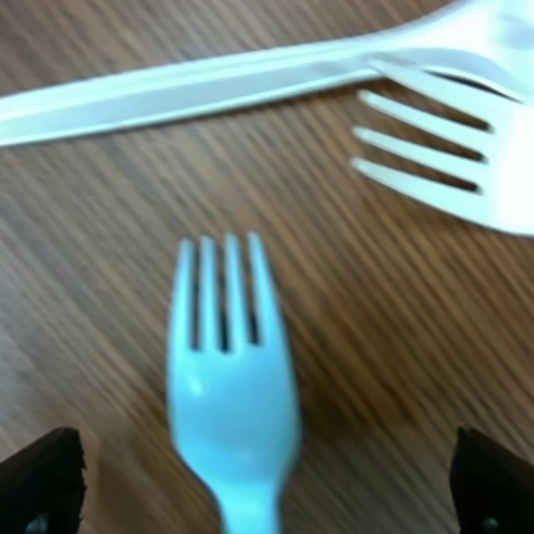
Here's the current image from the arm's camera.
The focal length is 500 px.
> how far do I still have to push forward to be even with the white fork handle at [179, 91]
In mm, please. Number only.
44
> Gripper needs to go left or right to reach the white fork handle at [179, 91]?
left
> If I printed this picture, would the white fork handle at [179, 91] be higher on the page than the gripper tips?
Yes.
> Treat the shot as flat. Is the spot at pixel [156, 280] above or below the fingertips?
Above.
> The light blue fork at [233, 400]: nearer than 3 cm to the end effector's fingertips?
Yes.
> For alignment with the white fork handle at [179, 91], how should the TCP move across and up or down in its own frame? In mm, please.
19 left, 61 up
